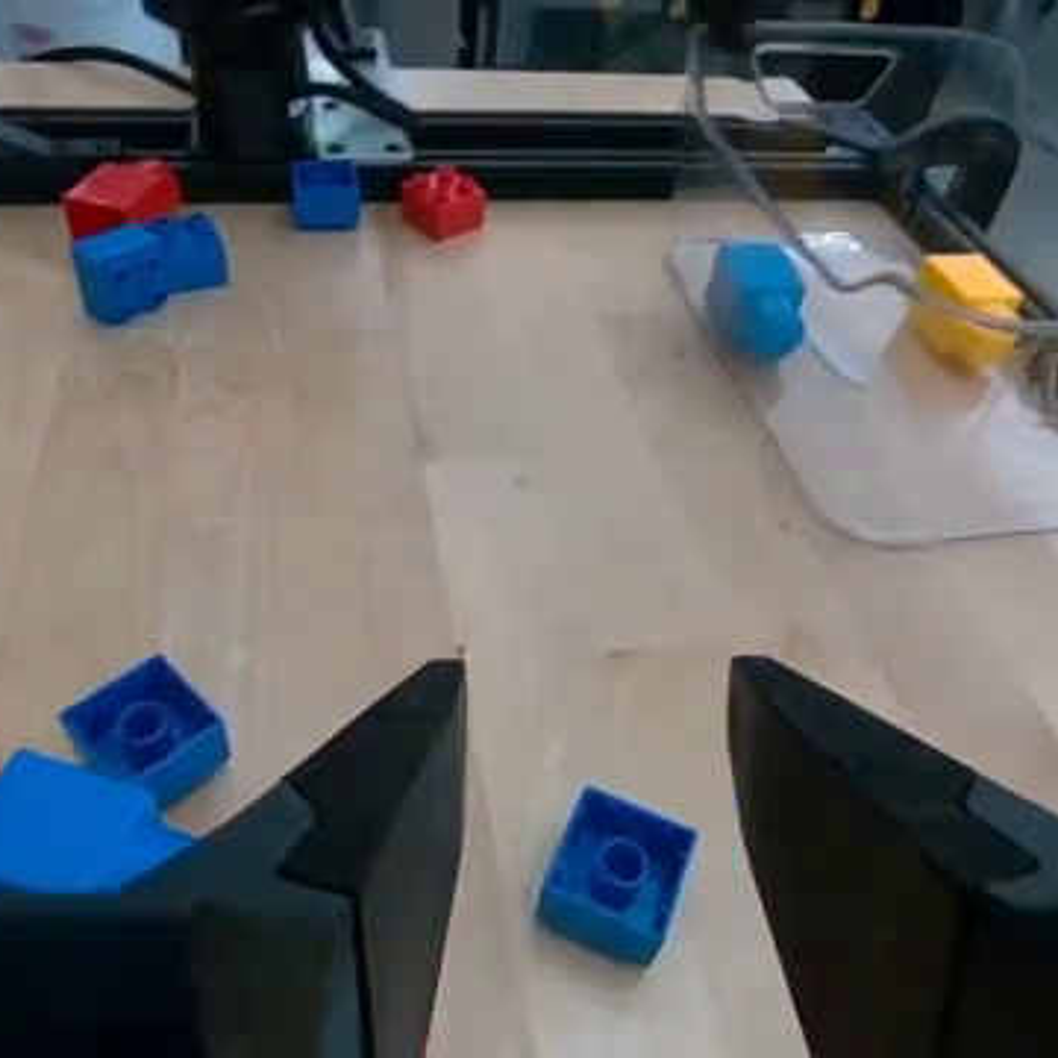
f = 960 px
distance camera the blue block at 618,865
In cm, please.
24.6cm
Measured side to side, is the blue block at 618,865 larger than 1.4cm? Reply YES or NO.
YES
